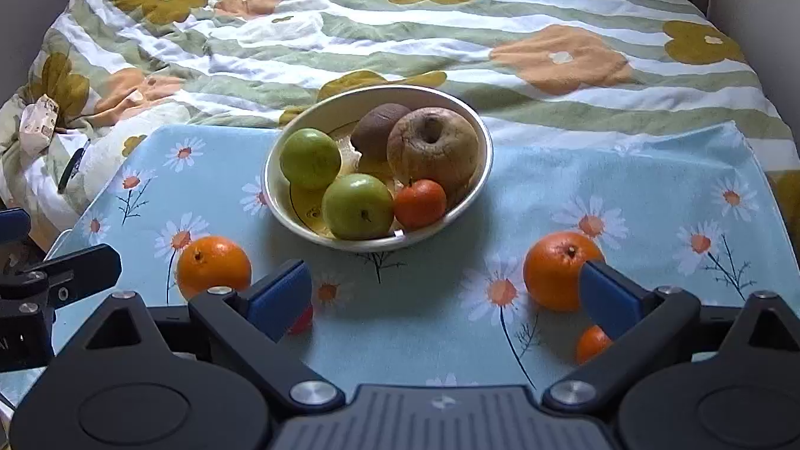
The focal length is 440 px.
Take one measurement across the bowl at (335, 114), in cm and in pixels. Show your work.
True size ≈ 19.8 cm
Edge pixels: (263, 191), (492, 146)
Apparent size = √((492 − 263)² + (191 − 146)²) = 233 px
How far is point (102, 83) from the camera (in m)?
0.875
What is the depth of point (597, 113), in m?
0.743
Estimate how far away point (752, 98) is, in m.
0.691
